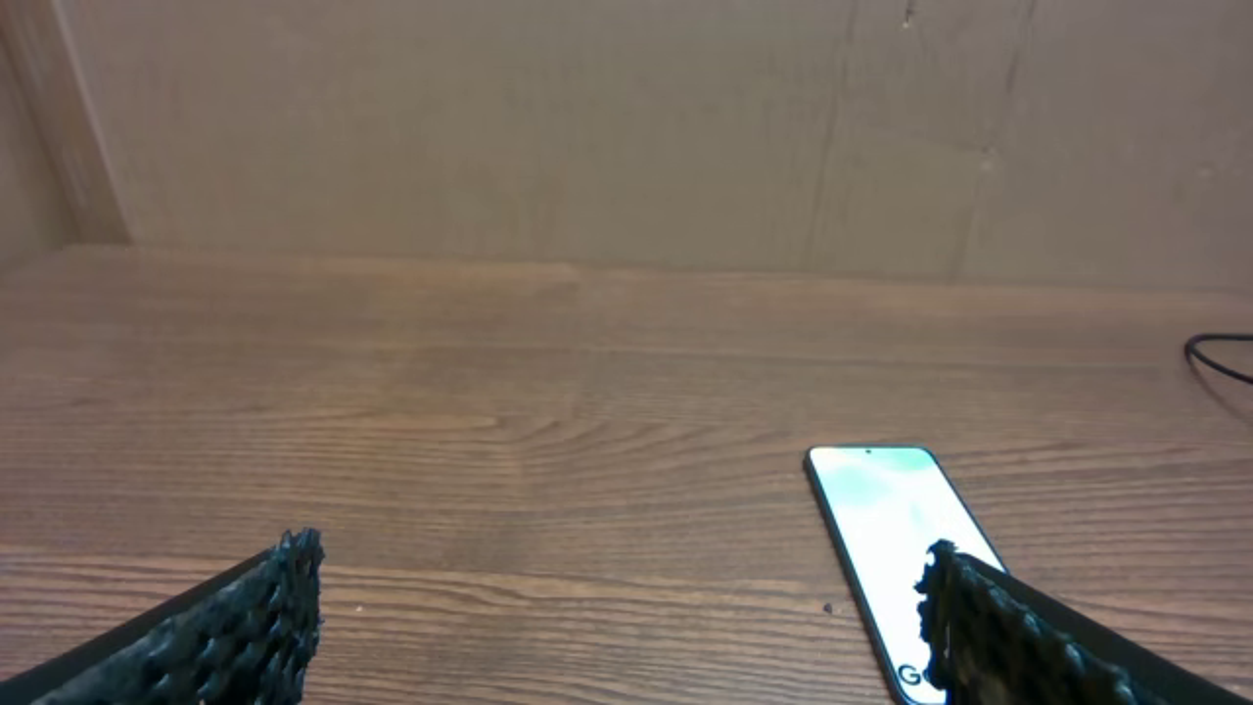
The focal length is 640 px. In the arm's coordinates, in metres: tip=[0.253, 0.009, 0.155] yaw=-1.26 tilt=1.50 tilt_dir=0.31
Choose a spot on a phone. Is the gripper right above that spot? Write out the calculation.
Phone: at (893, 508)
Where the gripper would land: below the image
Gap right in the image ≈ 0.147 m
Gap up in the image ≈ 0.181 m
Image right, in the arm's axes = (cos(yaw), sin(yaw)) = (cos(-1.26), sin(-1.26)) = (0.306, -0.952)
Image up, in the arm's axes = (-sin(yaw), cos(yaw)) = (0.952, 0.306)
Move = gap right × image right + gap up × image up = 0.147 × (0.306, -0.952) + 0.181 × (0.952, 0.306) = (0.217, -0.085) m
New position = tip + move = (0.253, 0.009) + (0.217, -0.085) = (0.470, -0.076) m
Distance to move = √(0.217² + (-0.085)²) = 0.233 m
Lined up (within 0.02 m)? 0.233 ≥ 0.02, so no
